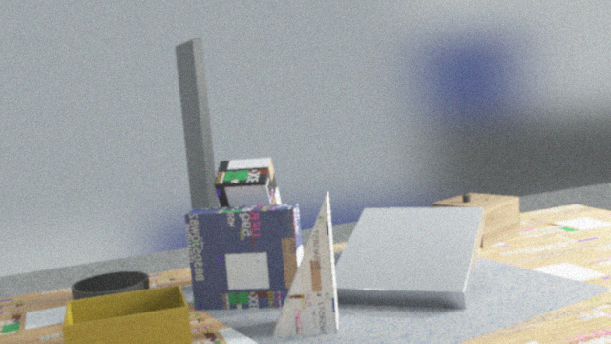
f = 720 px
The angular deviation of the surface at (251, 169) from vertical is 60°.
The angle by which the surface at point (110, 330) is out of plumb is 0°.
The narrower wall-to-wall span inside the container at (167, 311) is 0.08m.
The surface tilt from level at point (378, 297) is 71°.
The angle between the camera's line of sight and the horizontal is 7°.
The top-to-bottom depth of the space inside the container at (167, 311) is 0.04m.
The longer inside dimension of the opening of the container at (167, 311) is 0.11m.
